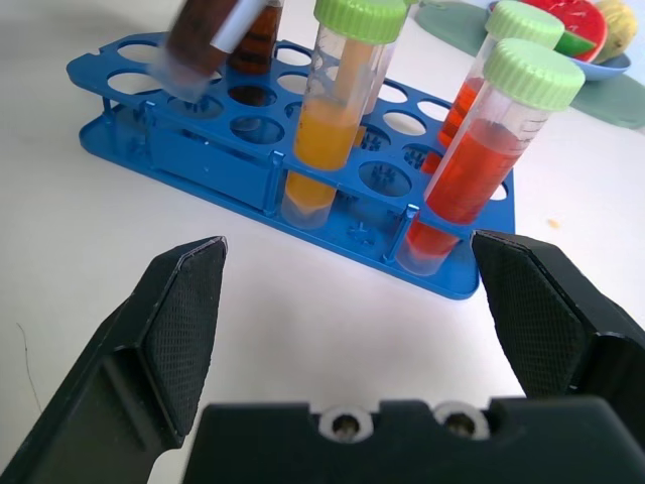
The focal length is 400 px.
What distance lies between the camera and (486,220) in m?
0.197

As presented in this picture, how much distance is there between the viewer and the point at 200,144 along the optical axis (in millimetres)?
202

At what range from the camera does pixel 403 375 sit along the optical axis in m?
0.178

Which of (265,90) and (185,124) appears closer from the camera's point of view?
(185,124)

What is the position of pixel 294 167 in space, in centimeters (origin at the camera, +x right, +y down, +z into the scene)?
(-1.2, -3.5, 19.1)

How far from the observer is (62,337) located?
155 mm

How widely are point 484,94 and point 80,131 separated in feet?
0.707

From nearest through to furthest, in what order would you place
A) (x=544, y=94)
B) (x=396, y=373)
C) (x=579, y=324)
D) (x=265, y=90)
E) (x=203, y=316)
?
(x=579, y=324)
(x=203, y=316)
(x=544, y=94)
(x=396, y=373)
(x=265, y=90)

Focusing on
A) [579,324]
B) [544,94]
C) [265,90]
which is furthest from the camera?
[265,90]

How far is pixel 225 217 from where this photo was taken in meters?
0.219

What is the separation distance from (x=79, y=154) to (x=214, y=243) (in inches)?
6.92

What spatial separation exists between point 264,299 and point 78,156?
0.137m

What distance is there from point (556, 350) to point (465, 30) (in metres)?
0.568

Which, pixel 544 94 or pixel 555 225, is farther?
pixel 555 225

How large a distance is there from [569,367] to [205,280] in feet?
0.235

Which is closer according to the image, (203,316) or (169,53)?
(203,316)

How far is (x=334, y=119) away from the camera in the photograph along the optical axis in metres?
0.175

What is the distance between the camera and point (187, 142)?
0.204 meters

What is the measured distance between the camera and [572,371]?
0.065m

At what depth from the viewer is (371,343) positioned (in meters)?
0.186

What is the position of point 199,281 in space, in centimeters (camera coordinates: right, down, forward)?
(-2.6, 0.9, 8.5)

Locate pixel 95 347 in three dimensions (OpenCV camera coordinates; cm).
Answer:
(-3.4, 1.6, 6.0)

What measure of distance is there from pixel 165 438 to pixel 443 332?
0.518 ft
